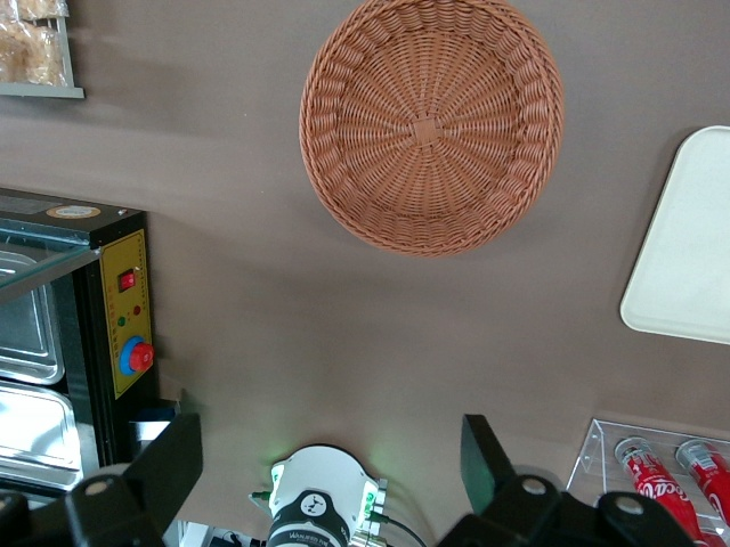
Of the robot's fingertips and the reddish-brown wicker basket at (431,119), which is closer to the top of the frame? The reddish-brown wicker basket at (431,119).
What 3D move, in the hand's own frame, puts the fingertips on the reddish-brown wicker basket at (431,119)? Right 9.0 cm, up 18.1 cm and forward 39.9 cm.
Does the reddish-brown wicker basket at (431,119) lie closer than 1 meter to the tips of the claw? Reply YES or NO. YES.
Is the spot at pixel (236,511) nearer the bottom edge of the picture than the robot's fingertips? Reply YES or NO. YES.
